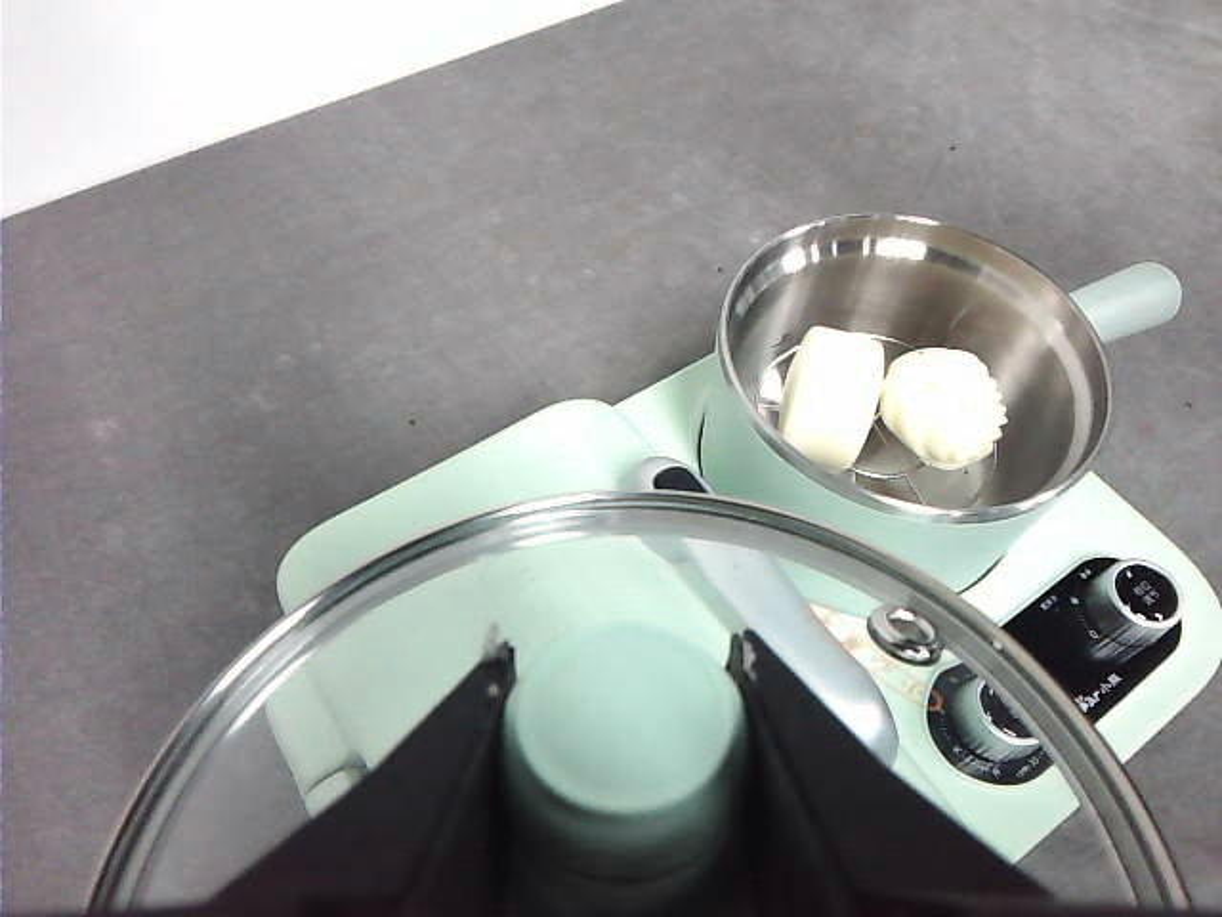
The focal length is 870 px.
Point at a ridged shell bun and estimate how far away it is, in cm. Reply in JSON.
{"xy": [942, 405], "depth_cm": 36.4}
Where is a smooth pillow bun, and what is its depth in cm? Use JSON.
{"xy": [829, 394], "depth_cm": 36.5}
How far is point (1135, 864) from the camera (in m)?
0.128
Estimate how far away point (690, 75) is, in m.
0.688
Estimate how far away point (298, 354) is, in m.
0.515
